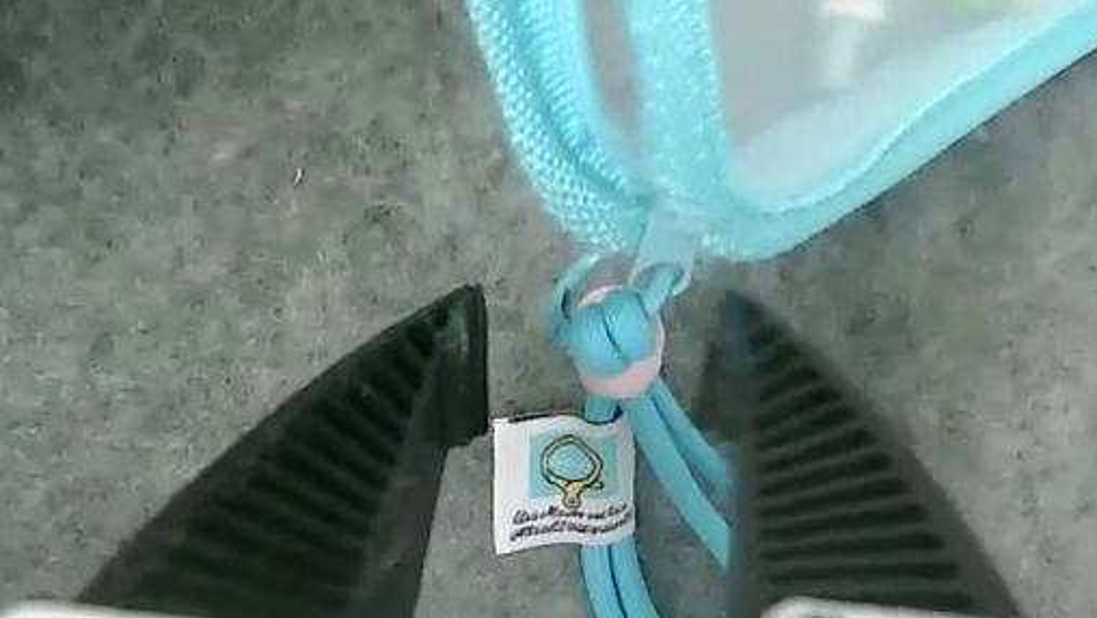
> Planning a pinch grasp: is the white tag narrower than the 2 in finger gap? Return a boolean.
True
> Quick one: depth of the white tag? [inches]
Approx. 7.8 in
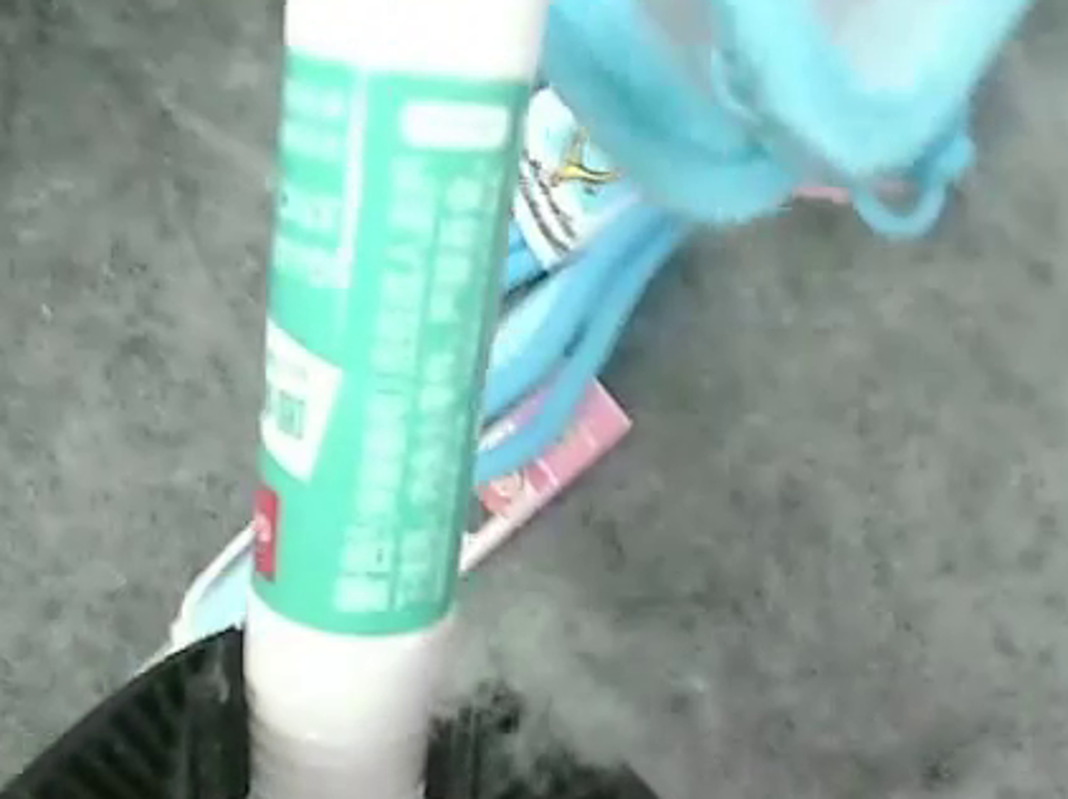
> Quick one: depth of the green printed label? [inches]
Approx. 3.6 in
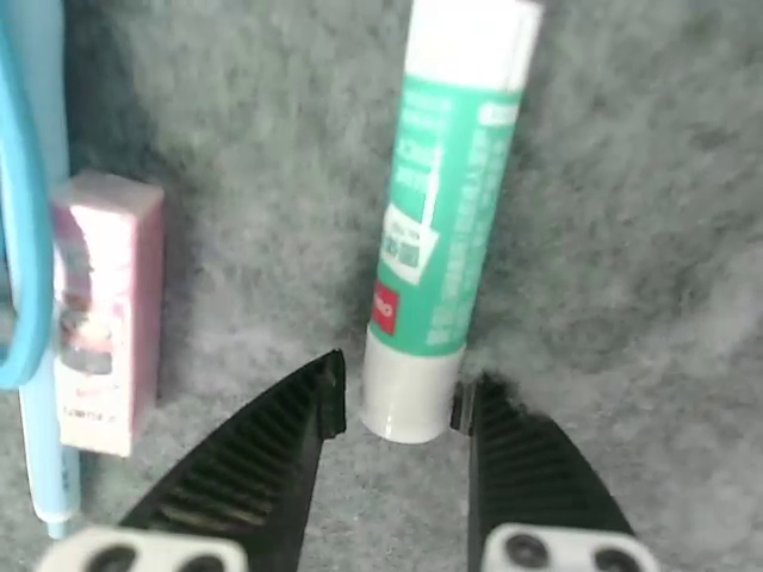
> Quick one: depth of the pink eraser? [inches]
Approx. 3.7 in
